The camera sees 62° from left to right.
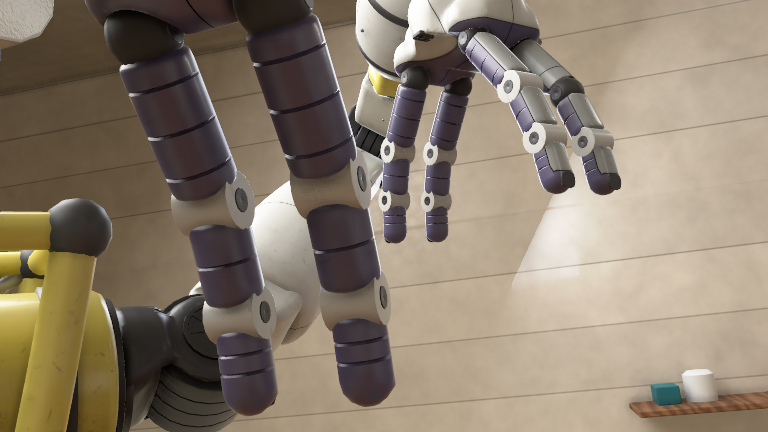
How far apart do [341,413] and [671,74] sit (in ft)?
7.851

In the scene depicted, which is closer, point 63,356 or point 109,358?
point 63,356

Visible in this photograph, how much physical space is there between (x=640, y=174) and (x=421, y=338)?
136.3cm

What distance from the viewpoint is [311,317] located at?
80.2 cm

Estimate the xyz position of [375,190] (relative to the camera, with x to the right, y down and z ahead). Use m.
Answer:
(-0.014, -0.041, 1.044)

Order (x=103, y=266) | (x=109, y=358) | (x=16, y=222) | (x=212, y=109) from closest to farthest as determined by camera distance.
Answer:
1. (x=212, y=109)
2. (x=16, y=222)
3. (x=109, y=358)
4. (x=103, y=266)

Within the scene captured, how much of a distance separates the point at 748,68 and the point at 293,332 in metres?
3.135

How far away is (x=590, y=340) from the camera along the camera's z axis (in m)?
3.109

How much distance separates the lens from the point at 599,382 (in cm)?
307.2

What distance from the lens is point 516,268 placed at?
323.4 centimetres

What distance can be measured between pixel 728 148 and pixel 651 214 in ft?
1.581

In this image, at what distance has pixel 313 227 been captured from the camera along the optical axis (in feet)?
0.916

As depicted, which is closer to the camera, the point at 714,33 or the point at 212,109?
the point at 212,109

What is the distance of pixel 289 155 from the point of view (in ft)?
0.883

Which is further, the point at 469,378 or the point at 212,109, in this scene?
the point at 469,378

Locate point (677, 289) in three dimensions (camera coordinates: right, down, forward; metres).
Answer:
(1.397, 0.350, 3.061)

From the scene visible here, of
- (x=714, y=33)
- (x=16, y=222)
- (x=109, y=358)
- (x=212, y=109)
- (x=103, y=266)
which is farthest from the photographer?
(x=103, y=266)

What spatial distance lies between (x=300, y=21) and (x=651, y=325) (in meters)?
3.160

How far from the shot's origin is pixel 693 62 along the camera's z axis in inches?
126.06

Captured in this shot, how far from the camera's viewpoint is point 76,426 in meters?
0.555

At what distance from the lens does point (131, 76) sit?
261mm

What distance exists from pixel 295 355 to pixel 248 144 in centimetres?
120.8

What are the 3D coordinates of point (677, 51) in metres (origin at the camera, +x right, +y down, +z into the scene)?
(1.473, -0.825, 3.226)
